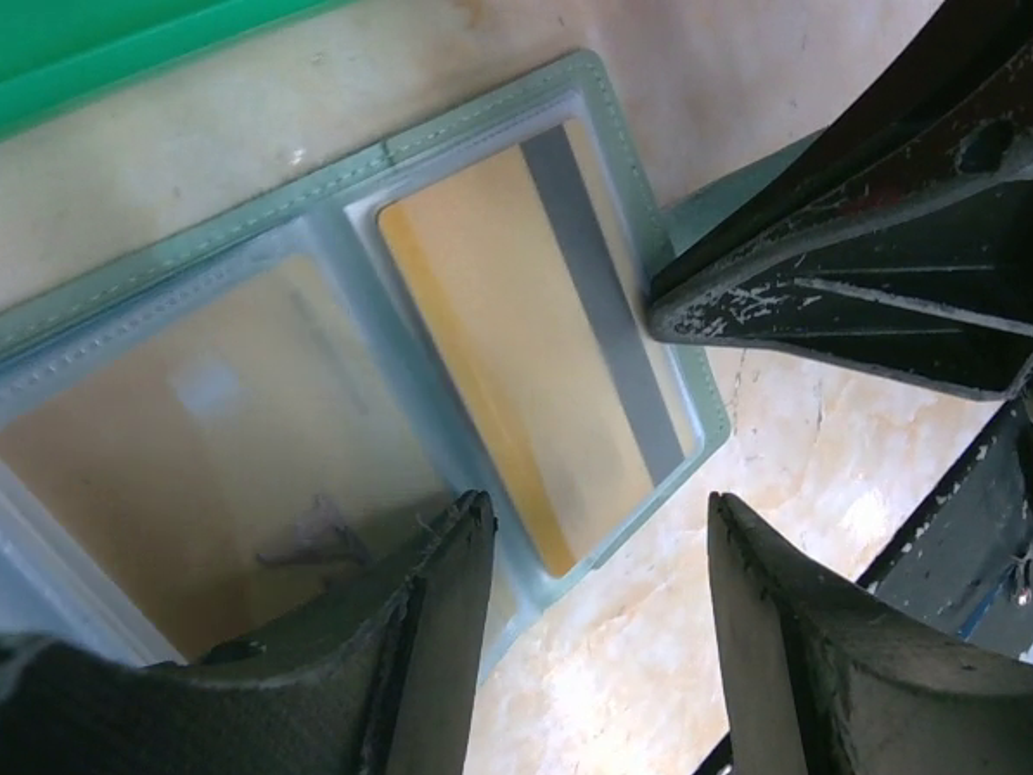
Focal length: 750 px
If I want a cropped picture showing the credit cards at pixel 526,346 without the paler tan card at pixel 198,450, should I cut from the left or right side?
left

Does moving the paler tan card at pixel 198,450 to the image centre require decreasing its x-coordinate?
no

